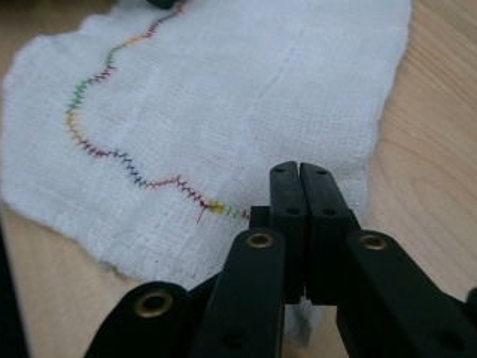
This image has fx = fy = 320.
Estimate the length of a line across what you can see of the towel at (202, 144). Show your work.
Actual size ≈ 14.5 cm
Edge pixels: (0, 144), (374, 144)
Size in the image = 374 - 0 = 374 px
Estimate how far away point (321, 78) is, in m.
0.144
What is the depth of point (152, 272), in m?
0.095
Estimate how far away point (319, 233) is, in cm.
7.3
